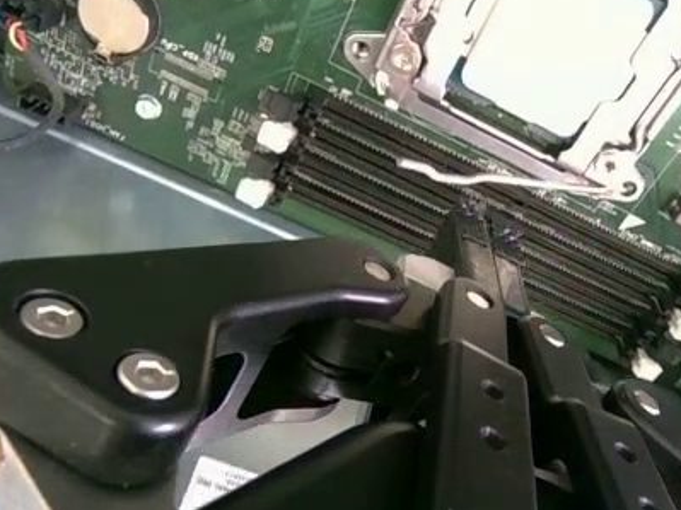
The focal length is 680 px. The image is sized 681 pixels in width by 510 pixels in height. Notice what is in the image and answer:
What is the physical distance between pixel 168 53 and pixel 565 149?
12.2 centimetres

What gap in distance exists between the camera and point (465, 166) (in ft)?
0.701

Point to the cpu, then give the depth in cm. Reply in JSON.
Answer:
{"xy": [558, 40], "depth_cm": 18.3}

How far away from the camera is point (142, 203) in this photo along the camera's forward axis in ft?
0.708

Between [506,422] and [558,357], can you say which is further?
[558,357]

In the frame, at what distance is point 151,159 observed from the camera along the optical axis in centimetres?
23.1

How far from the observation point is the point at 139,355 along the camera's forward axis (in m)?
0.077

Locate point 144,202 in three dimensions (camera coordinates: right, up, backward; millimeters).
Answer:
(-59, 16, -216)

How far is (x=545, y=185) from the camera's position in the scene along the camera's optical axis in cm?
21.0

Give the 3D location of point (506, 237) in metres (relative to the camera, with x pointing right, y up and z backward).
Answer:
(0.039, 0.004, -0.156)

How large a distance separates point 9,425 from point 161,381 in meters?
0.016

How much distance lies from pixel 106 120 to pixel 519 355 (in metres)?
0.164

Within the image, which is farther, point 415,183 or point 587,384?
point 415,183

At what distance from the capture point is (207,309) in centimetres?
8.8

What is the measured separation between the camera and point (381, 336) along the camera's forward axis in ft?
0.357

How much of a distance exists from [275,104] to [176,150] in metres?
0.047

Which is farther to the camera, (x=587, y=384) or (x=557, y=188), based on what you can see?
(x=557, y=188)

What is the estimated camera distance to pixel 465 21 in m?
0.185
